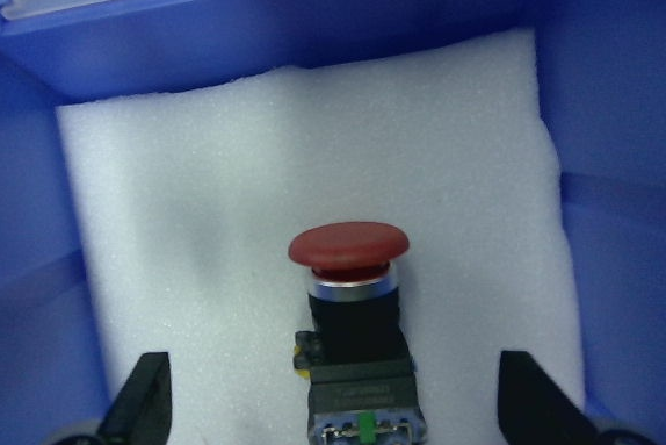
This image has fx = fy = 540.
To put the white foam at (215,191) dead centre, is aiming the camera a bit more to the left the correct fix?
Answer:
yes
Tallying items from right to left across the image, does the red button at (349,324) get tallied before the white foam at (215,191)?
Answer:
yes
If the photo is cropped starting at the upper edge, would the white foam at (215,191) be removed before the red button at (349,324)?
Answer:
yes
